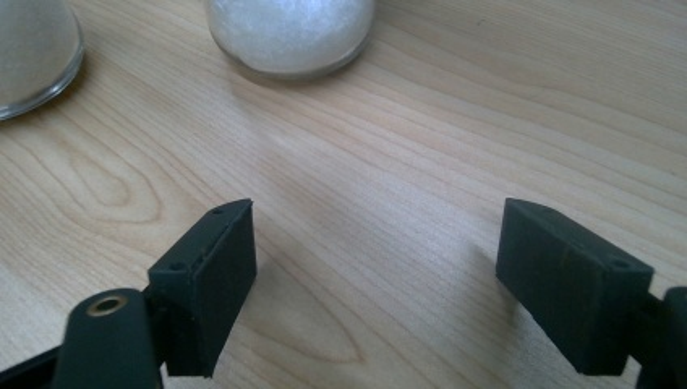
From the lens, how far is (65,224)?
0.14 metres

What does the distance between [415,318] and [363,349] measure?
20mm

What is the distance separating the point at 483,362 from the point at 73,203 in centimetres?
16.2

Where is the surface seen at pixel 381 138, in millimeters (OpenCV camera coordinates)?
(17, -24, 153)

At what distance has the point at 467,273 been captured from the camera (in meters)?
0.12

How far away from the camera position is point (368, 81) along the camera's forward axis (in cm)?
17.0

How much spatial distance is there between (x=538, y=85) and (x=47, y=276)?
0.22 m

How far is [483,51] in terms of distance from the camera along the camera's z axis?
0.18 meters

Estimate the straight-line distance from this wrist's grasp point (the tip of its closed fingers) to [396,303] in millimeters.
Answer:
33

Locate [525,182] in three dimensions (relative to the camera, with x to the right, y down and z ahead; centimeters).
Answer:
(7.3, -0.5, 14.1)

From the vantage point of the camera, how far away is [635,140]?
0.490 ft

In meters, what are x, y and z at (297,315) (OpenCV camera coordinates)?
(-0.015, 0.041, 0.119)

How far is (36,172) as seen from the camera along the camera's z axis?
0.15m

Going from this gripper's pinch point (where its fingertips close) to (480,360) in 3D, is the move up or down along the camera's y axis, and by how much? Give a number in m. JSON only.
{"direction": "down", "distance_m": 0.046}

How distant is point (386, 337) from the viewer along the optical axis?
0.12 metres

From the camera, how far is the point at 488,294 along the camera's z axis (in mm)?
120

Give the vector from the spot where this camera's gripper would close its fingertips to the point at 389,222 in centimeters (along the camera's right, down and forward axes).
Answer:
(0.9, 0.4, 2.2)

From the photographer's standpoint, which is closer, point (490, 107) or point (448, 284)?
point (448, 284)

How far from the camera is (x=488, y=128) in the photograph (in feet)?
0.51

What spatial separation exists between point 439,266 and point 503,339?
0.03 meters

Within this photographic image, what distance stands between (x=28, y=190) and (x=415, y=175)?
157 mm

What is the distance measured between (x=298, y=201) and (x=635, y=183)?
0.13 metres

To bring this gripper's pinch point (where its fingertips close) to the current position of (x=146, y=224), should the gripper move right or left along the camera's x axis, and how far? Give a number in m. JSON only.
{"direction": "left", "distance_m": 0.084}
